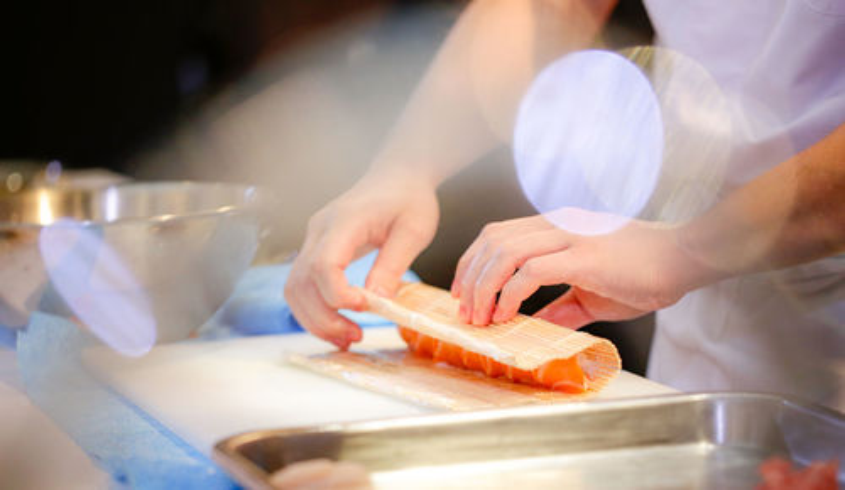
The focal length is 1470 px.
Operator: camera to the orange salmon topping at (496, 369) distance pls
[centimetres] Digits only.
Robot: 110.3
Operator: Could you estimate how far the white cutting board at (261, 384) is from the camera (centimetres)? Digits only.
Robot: 112.8
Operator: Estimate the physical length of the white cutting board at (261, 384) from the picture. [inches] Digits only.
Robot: 17.3
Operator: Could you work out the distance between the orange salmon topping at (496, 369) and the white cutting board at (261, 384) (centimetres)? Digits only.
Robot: 18.2
